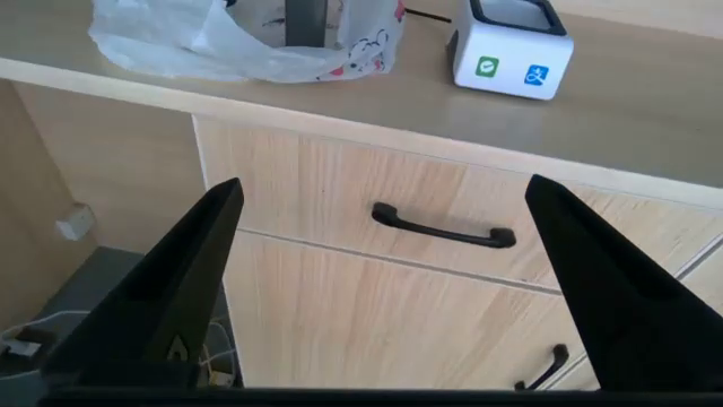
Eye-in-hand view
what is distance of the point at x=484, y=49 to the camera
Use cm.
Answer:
The camera is separated from the point at x=484, y=49 by 31.6 centimeters.
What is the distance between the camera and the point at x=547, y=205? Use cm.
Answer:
Seen from the camera, the point at x=547, y=205 lies at a depth of 11.3 centimeters.
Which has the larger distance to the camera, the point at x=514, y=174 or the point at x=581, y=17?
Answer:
Of the point at x=514, y=174 and the point at x=581, y=17, the one sitting further away is the point at x=581, y=17.
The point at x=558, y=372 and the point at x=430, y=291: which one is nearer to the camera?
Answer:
For the point at x=558, y=372 versus the point at x=430, y=291, closer to the camera is the point at x=430, y=291.
